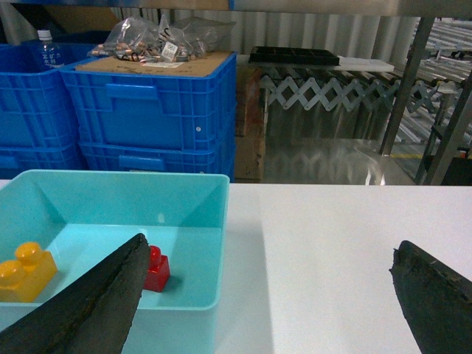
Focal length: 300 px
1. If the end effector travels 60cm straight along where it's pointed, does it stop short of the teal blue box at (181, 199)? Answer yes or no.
No
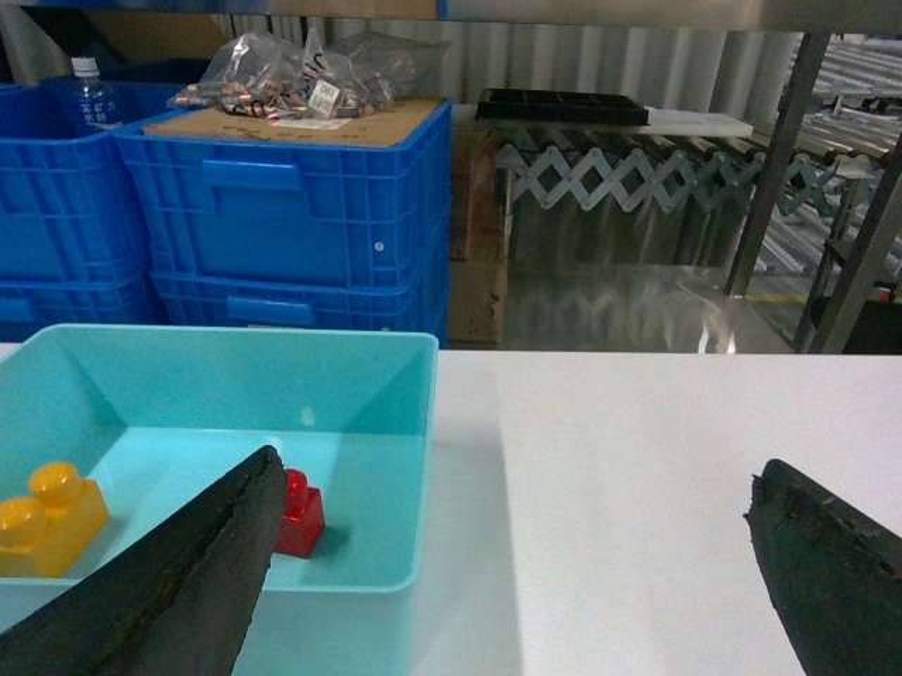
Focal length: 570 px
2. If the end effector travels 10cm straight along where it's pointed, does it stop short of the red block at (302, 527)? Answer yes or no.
Yes
